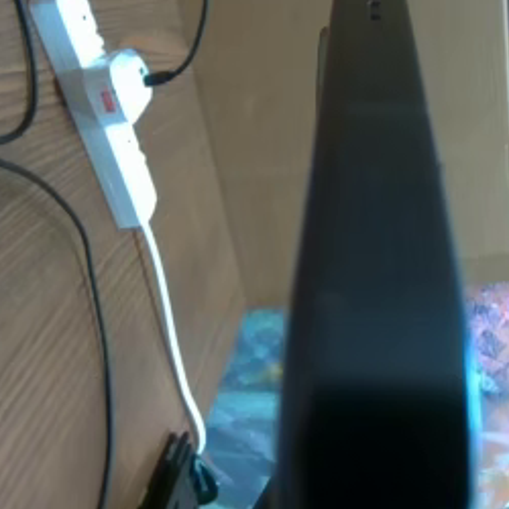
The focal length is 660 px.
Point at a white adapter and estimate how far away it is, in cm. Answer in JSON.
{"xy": [100, 76], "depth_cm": 51.1}
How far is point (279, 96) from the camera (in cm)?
92.8
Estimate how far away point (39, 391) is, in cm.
44.8
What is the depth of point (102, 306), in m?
0.556
